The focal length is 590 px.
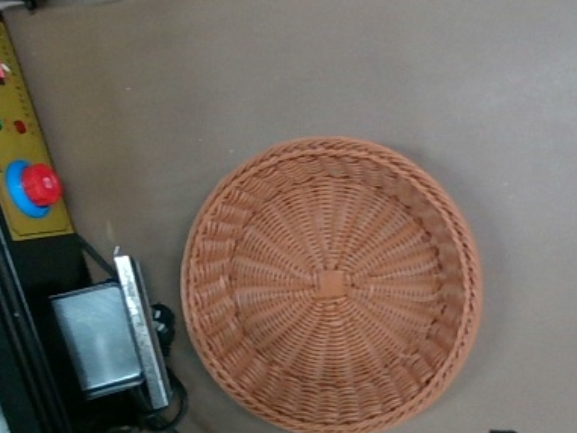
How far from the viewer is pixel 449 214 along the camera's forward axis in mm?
528

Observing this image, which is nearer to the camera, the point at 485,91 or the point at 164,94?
the point at 485,91

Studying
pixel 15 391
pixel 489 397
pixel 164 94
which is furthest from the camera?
pixel 164 94

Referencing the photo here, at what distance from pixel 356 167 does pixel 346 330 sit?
0.550ft

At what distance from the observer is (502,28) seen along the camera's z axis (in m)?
0.564

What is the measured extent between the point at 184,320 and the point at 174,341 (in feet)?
0.087

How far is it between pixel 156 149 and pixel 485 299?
37.9cm

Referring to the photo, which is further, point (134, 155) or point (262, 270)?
point (134, 155)

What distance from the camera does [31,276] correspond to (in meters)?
0.572

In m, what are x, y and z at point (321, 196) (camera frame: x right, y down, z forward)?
(0.035, -0.020, 0.596)

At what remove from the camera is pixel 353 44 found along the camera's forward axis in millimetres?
598

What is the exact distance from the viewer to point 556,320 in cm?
56.6

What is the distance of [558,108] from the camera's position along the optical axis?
1.824 ft

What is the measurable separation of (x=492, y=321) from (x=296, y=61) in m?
0.335

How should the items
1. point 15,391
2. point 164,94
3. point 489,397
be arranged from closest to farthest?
point 15,391, point 489,397, point 164,94

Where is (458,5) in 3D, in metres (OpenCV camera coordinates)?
(0.167, -0.208, 0.573)

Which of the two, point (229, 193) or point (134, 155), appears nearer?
point (229, 193)

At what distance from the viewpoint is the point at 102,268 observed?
670mm

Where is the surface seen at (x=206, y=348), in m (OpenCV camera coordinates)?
(-0.080, 0.133, 0.594)

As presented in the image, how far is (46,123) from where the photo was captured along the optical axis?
2.212 feet

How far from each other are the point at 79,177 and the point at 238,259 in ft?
0.652

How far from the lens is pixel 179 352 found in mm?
657

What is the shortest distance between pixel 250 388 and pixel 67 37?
0.416 m
